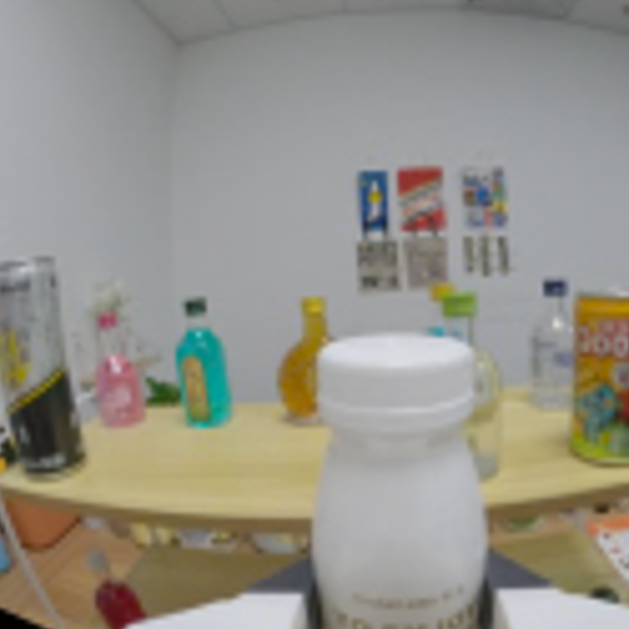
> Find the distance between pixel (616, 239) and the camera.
71.1 in
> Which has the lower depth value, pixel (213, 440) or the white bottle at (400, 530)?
The white bottle at (400, 530)
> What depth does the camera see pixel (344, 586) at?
3.5 in
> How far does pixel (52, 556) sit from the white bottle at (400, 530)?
33.6 in
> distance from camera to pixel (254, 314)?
83.8 in
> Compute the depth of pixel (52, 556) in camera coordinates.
24.4 in
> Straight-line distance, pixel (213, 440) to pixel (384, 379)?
10.1 in
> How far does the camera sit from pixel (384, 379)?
3.2 in
